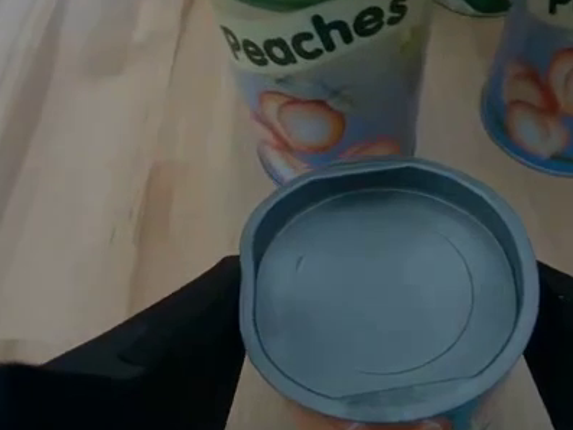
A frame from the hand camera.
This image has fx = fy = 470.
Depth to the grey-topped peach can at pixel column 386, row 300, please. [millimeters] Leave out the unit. 96
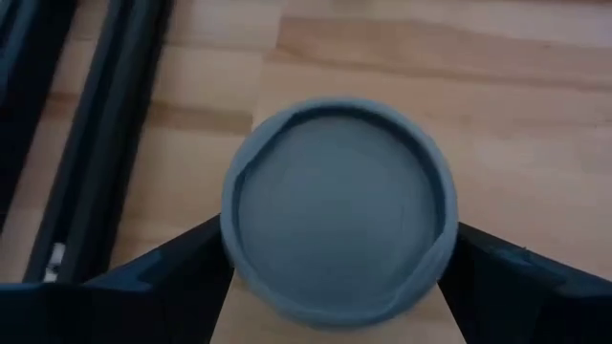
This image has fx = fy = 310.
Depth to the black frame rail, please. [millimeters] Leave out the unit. 141
